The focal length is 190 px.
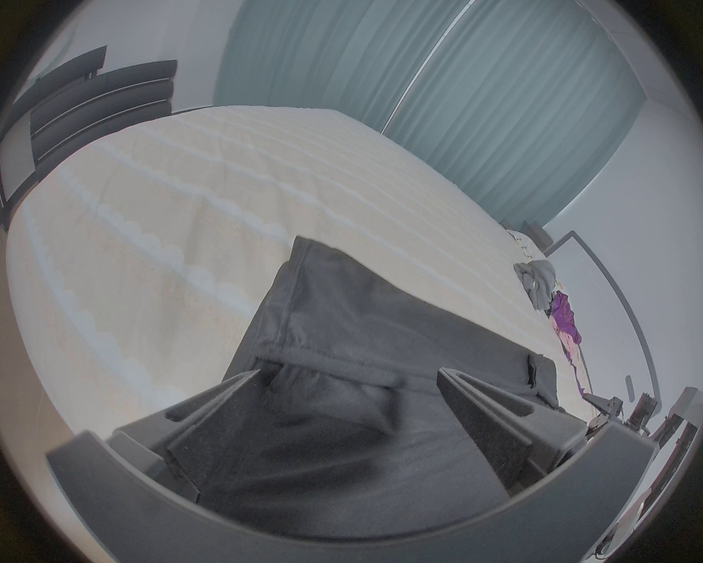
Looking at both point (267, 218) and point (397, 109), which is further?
point (397, 109)

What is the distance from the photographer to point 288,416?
9.2 cm

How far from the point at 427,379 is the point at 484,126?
1.734 metres

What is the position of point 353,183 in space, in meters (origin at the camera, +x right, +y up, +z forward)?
(0.004, 0.169, 0.303)

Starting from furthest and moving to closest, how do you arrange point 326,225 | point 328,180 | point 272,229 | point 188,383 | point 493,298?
point 493,298, point 328,180, point 326,225, point 272,229, point 188,383

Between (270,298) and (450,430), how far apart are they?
0.572 feet

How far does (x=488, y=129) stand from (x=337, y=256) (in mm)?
1705

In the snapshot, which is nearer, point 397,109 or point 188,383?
point 188,383

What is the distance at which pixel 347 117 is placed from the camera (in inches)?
35.81

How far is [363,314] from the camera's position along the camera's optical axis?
0.482 ft

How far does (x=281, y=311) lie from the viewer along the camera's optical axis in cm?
12.1

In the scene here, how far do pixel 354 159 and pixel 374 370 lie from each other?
0.430m

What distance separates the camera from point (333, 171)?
0.975 ft

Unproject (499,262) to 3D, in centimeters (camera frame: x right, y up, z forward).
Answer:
(46.4, 6.0, 49.6)

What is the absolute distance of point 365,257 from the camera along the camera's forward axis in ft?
0.674

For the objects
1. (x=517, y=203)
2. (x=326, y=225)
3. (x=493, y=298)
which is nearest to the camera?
(x=326, y=225)

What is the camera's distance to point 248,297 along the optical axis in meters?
0.124

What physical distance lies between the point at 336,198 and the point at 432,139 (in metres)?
1.457

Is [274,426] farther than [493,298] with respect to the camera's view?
No

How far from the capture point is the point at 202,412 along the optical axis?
47 millimetres

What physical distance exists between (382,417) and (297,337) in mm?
78

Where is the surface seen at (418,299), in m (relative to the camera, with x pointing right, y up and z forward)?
(0.069, -0.019, 0.189)

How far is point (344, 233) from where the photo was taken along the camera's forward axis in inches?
8.33
